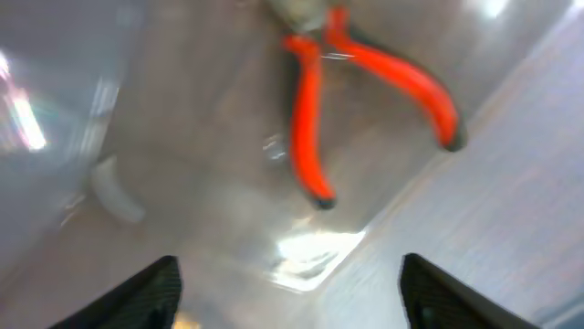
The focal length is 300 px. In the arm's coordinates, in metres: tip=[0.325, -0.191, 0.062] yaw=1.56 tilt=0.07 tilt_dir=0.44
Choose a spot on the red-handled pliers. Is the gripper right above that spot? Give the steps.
Red-handled pliers: at (404, 76)
Going straight down, the gripper lands at: (287, 161)
Error right in the picture ≈ 0.054 m
Error up in the picture ≈ 0.045 m
Picture right, in the arm's axes = (cos(yaw), sin(yaw)) = (cos(1.56), sin(1.56)) = (0.011, 1.000)
Picture up, in the arm's axes = (-sin(yaw), cos(yaw)) = (-1.000, 0.011)
Move = error right × picture right + error up × picture up = 0.054 × (0.011, 1.000) + 0.045 × (-1.000, 0.011) = (-0.044, 0.054) m
Goal = tip + move = (0.325, -0.191) + (-0.044, 0.054) = (0.281, -0.137) m
Length of the move = √((-0.044)² + 0.054²) = 0.070 m
Lined up (within 0.02 m)? 0.070 ≥ 0.02, so no
